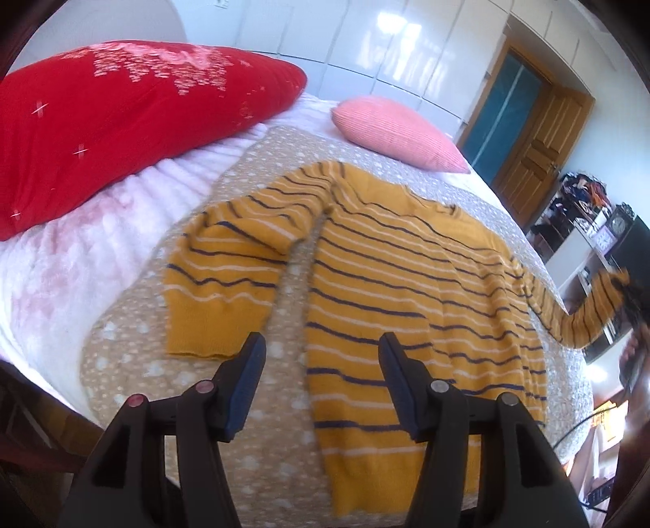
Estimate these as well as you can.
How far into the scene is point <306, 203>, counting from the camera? Roughly 28.4 centimetres.
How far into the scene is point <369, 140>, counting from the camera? Roughly 58.0 centimetres.
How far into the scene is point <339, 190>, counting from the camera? Roughly 36.8 centimetres.
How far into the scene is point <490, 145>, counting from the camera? Roughly 238.7 centimetres.
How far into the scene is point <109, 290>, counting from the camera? Roughly 17.3 centimetres.
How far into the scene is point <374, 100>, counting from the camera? Roughly 56.4 centimetres.
